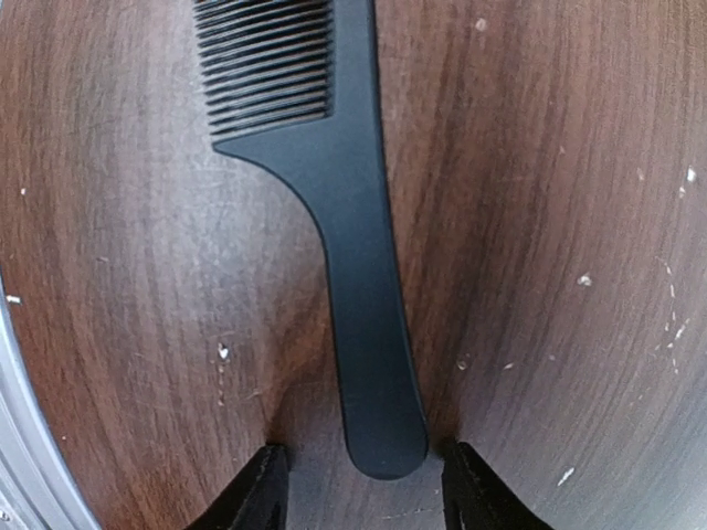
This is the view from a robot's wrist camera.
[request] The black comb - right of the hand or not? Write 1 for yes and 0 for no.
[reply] 0
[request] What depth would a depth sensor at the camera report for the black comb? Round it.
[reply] 6 centimeters
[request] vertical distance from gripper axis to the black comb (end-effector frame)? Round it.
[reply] 10 centimeters up
